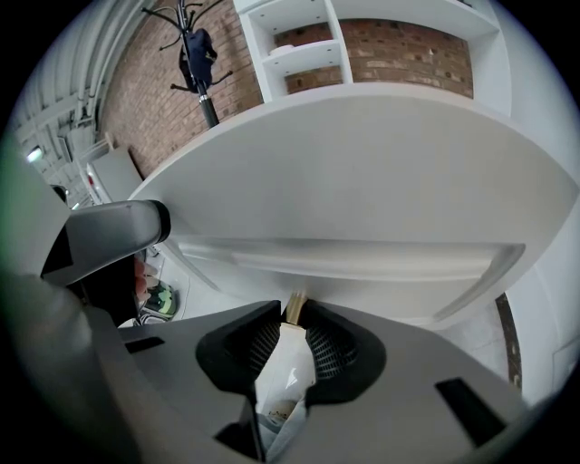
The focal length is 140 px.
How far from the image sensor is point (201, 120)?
0.705m

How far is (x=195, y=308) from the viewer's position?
0.739 m

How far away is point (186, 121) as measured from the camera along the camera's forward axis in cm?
71.6

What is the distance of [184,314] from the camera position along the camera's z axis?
0.722 meters

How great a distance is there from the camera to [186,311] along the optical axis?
73.5cm

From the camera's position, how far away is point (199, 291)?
801mm

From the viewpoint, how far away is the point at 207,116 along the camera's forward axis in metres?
0.416

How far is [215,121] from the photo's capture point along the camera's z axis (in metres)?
0.443
